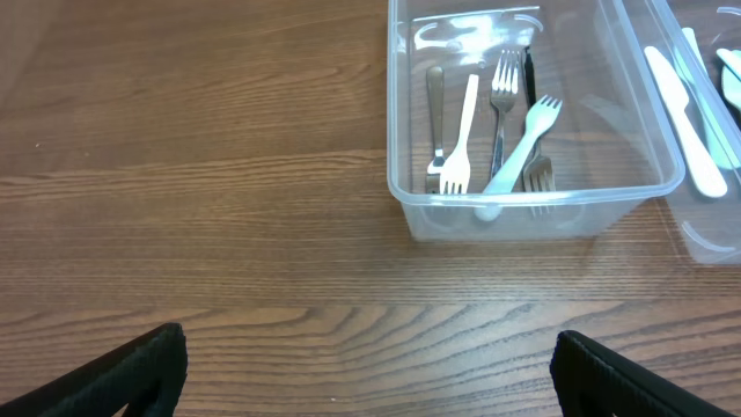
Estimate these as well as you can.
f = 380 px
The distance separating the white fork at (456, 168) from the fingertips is 0.284 meters.
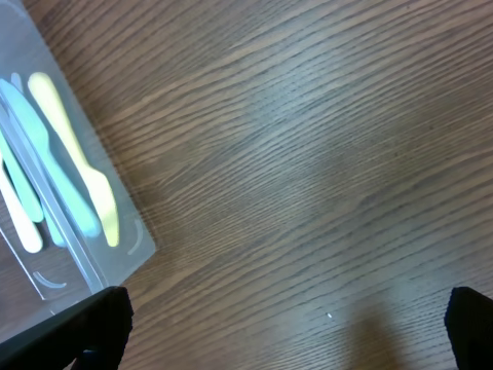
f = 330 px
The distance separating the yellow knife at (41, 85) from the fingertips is 0.330 meters.
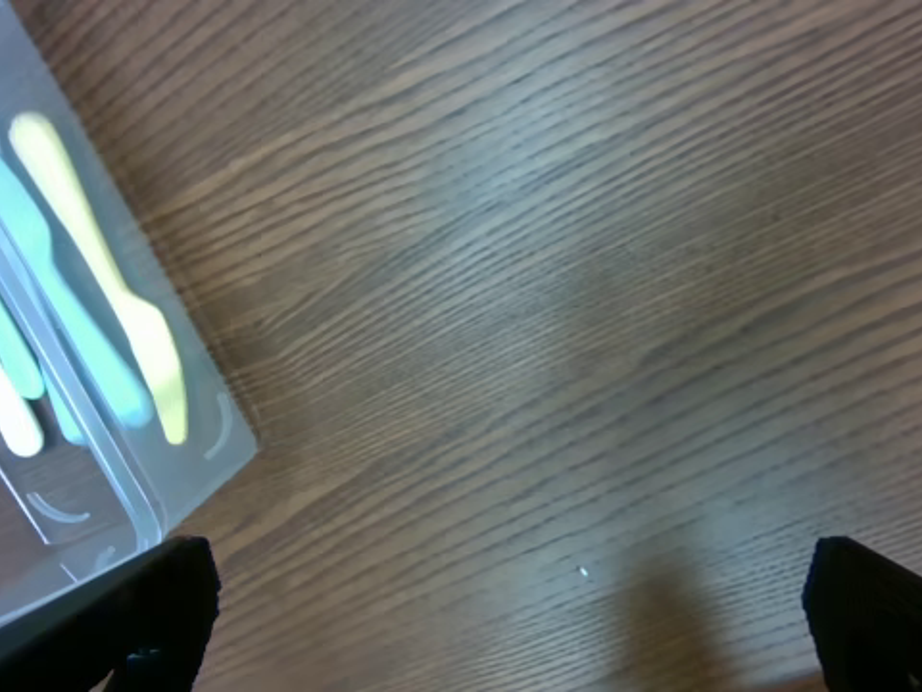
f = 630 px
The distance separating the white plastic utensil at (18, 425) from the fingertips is 0.363 meters.
